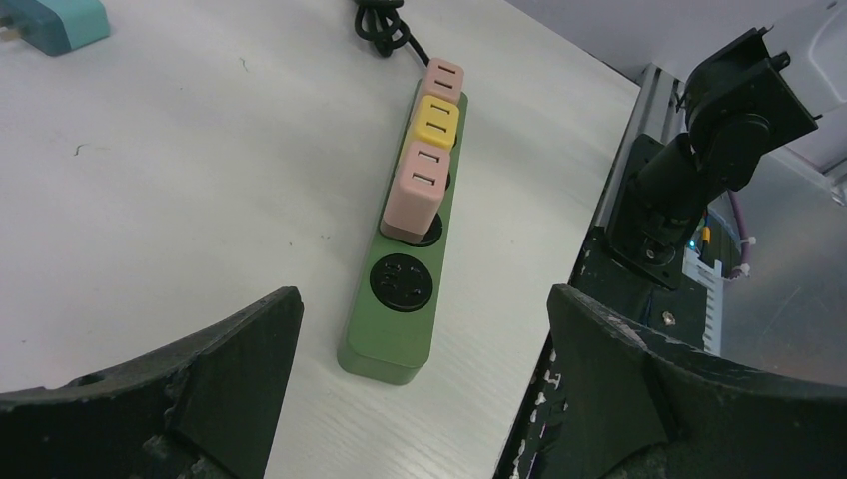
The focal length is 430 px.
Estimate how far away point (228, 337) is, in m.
0.10
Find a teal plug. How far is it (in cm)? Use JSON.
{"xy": [60, 25], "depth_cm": 27.7}
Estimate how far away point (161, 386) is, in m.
0.07
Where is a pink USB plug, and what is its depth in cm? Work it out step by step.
Location: (416, 195)
Opposite edges: (401, 241), (432, 146)
Size in pixels = √((432 - 401)² + (241 - 146)²) = 100 px
True size ≈ 5.7 cm
Depth = focal length · true size / size in pixels = 430 · 5.7 / 100 = 24.5 cm
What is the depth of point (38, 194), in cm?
23.5
